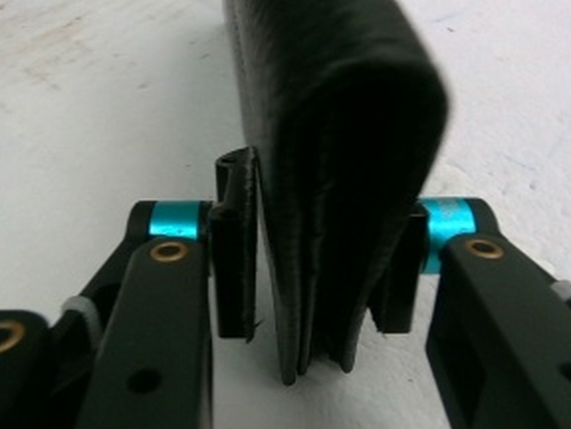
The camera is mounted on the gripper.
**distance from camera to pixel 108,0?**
I'd estimate 240 mm.

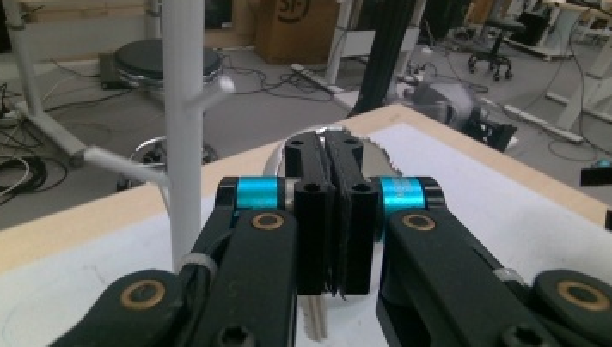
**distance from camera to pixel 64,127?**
I'd estimate 1456 mm.

